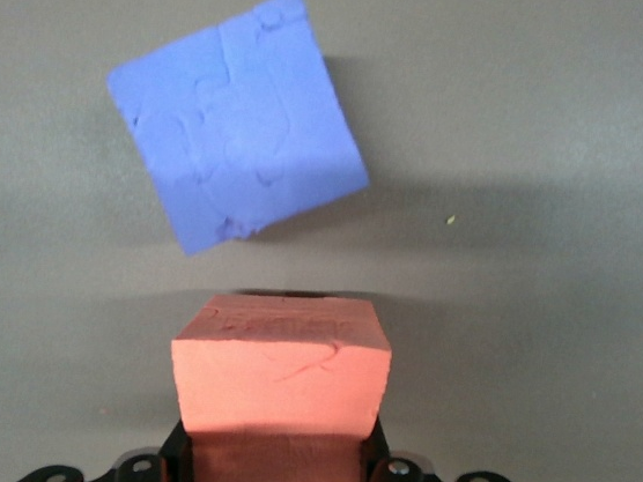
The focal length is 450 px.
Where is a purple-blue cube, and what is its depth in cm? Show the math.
Location: (230, 111)
Opposite edges: (199, 31), (283, 218)
Size in the image = √((283 − 199)² + (218 − 31)²) = 205 px
Physical size ≈ 5.7 cm
Depth = focal length × physical size / size in the image = 450 × 5.7 / 205 = 12.5 cm
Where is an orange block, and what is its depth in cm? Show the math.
Location: (281, 377)
Opposite edges: (181, 409), (376, 415)
Size in the image = √((376 − 181)² + (415 − 409)²) = 195 px
Physical size ≈ 5.7 cm
Depth = focal length × physical size / size in the image = 450 × 5.7 / 195 = 13.2 cm
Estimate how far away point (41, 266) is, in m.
0.20
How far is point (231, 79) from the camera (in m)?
0.13
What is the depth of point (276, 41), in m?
0.12
